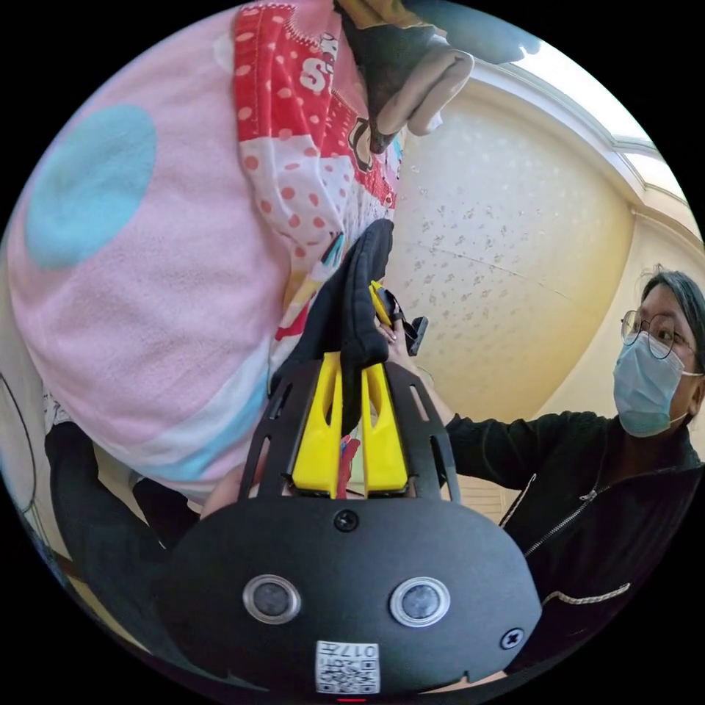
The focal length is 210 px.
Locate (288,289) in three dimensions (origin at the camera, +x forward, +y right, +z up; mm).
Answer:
(190, -66, 68)

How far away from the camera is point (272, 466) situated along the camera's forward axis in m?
0.064

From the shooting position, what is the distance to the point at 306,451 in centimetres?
7.1

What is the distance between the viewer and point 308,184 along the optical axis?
4.47 inches

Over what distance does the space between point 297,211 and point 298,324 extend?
0.321 feet

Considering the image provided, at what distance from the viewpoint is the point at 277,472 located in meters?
0.062

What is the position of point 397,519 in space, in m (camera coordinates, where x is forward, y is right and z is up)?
(0.046, 0.011, -0.044)

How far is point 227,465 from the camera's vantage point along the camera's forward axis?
15.2 cm

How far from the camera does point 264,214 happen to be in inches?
4.83

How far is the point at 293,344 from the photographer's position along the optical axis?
0.196 meters

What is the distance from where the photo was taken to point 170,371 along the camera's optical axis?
8.8cm

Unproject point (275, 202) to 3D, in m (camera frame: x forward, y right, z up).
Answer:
(0.116, -0.058, 0.112)

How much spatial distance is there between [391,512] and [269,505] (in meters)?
0.035

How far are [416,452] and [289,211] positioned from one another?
0.170 meters

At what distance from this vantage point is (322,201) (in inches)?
4.85

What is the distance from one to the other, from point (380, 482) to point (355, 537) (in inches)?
0.88

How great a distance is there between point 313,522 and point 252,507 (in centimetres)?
1.9
